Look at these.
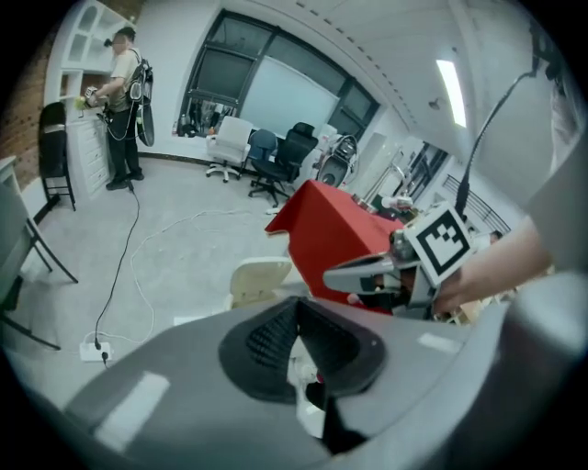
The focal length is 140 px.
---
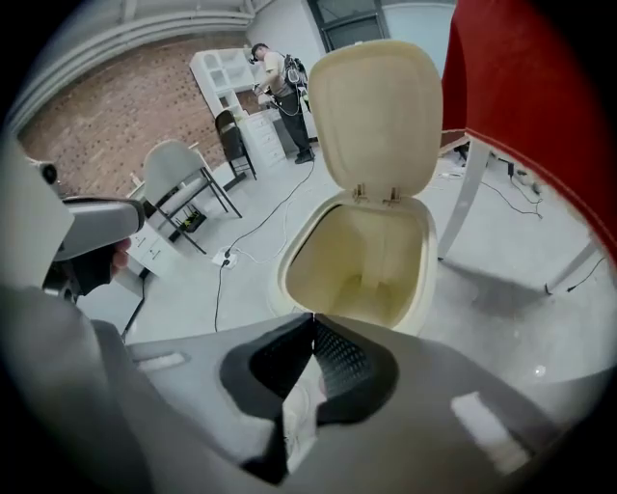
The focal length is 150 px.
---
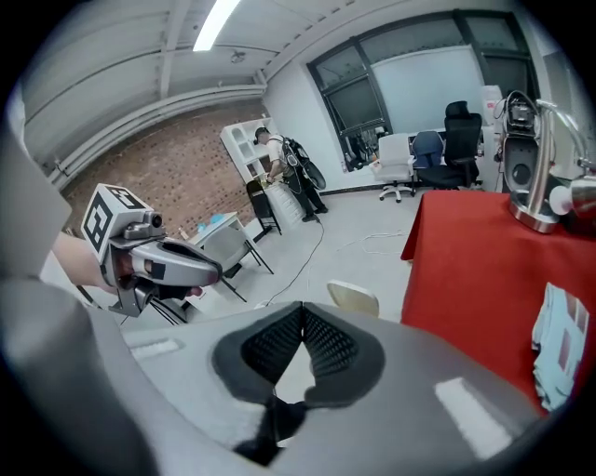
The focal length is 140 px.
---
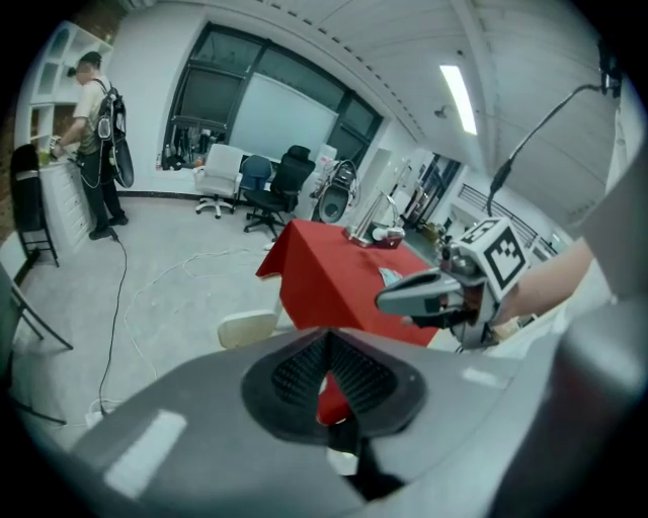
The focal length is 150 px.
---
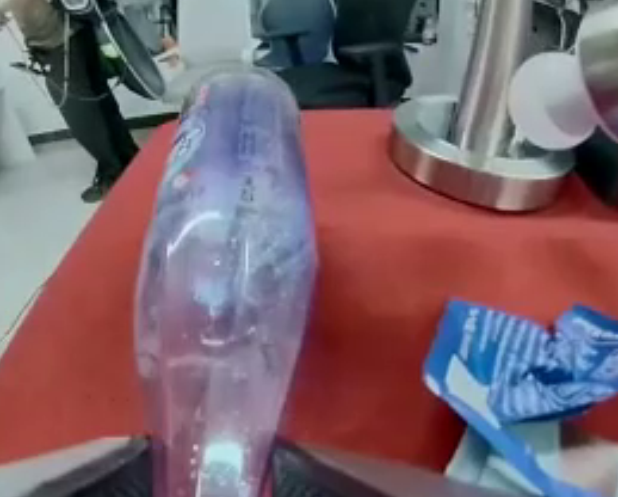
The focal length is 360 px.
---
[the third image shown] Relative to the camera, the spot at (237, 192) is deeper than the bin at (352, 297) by 177.2 centimetres.
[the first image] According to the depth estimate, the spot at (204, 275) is 79.4 centimetres from the camera.
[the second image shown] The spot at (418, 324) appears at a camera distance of 11.9 centimetres.
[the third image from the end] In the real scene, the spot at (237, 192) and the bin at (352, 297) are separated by 234.9 centimetres, point to point.
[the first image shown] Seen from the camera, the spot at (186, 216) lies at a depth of 106.7 centimetres.
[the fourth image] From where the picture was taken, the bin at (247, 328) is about 40.5 centimetres away.
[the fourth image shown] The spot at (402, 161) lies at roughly 279.7 centimetres from the camera.
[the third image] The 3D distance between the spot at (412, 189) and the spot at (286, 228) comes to 199.2 centimetres.
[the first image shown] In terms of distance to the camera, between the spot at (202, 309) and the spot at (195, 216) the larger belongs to the spot at (195, 216).
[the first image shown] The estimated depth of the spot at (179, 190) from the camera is 124.8 centimetres.
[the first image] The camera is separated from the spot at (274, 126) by 216.2 centimetres.
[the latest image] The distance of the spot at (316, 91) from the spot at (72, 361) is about 146.5 centimetres.
